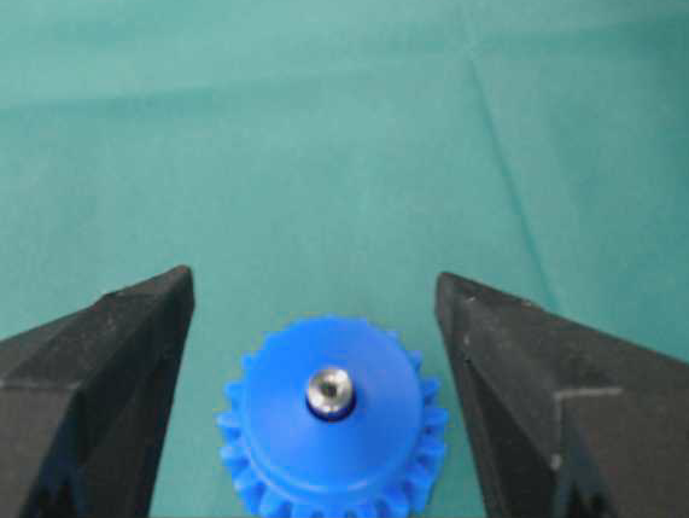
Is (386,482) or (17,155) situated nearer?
(386,482)

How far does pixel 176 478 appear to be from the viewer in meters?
0.239

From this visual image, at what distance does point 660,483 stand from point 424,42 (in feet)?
0.909

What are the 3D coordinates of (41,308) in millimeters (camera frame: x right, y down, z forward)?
(-105, 17, 269)

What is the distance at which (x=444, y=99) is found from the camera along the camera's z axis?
1.036ft

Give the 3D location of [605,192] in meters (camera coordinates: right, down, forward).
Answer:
(0.096, -0.024, 0.291)

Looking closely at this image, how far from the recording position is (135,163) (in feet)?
0.989

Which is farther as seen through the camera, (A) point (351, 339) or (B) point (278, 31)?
(B) point (278, 31)

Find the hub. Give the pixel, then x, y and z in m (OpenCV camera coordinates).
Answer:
[328,389], at (-0.004, 0.034, 0.202)

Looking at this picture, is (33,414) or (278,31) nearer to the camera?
(33,414)

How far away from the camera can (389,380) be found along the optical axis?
20.9 centimetres

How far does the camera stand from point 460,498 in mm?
235

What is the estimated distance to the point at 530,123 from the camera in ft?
1.014

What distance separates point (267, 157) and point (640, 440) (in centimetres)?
23.3

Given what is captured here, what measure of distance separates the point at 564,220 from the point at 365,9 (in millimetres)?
132

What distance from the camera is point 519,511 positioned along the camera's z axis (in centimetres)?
12.2

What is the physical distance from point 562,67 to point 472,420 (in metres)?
0.222

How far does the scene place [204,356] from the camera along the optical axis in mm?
260
